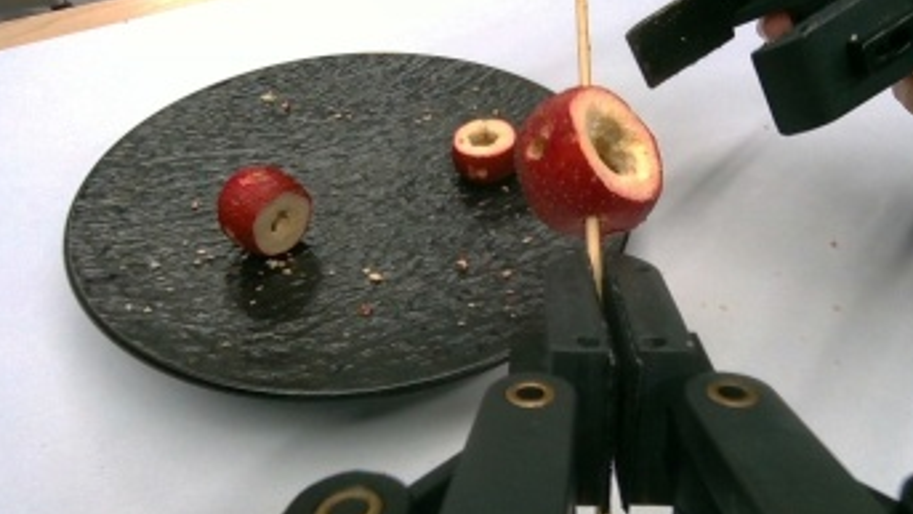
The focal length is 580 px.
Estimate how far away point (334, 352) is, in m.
0.18
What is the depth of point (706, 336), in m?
0.21
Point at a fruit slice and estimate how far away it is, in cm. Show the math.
Pixel: (264, 203)
Edge pixels: (264, 166), (264, 254)
Span in pixels = 254 − 166 = 88 px
Actual span ≈ 3.0 cm
Distance from the camera = focal length × actual span ÷ span in pixels = 580 × 3.0 ÷ 88 = 19.8 cm
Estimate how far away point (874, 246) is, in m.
0.26
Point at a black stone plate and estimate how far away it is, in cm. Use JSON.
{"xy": [280, 328], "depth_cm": 18.4}
